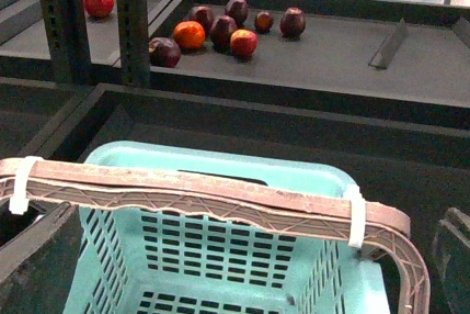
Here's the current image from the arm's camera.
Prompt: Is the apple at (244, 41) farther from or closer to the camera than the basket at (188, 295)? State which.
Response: farther

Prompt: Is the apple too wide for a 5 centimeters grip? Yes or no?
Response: yes

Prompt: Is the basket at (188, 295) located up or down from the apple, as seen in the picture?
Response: down

